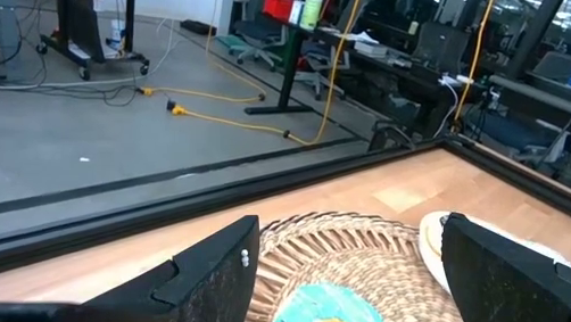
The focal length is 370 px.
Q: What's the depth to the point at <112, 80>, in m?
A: Roughly 2.782 m from the viewpoint.
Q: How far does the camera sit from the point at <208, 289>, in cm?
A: It's 6.9 cm away.
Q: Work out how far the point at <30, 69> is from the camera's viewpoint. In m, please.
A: The depth is 2.575 m.
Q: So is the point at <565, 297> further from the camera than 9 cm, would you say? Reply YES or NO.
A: NO
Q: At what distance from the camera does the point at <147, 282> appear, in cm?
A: About 6.7 cm.
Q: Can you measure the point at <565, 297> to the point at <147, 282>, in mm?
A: I'd say 72 mm.
